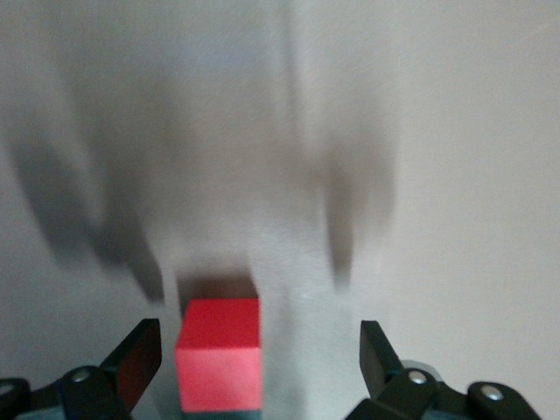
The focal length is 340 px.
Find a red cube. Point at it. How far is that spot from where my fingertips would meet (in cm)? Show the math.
Where the fingertips would meet: pixel (261, 341), depth ≈ 16.4 cm
Red cube: pixel (219, 354), depth ≈ 13.3 cm
Forward = object depth - fingertip depth = 13.3 - 16.4 = -3.1 cm
Right of the fingertips ≈ -1.5 cm
Down from the fingertips ≈ -0.7 cm
Distance = sqrt(forward^2 + right^2 + down^2) = sqrt((-3.1)^2 + (-1.5)^2 + (-0.7)^2) = 3.5 cm
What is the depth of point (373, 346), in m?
0.128
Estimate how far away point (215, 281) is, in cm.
16.4
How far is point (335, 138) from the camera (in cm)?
14.0
